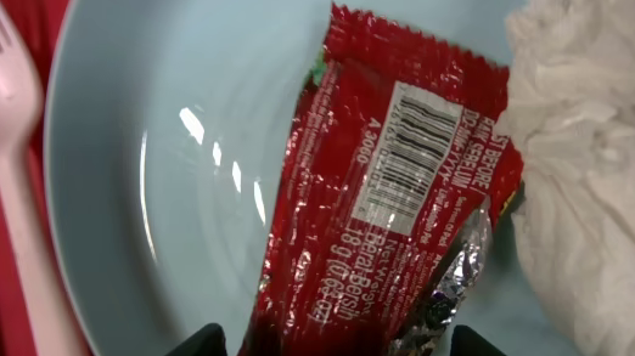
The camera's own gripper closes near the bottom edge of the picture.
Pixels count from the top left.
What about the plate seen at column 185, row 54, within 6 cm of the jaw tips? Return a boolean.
false
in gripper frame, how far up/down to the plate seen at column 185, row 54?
up by 6.2 cm
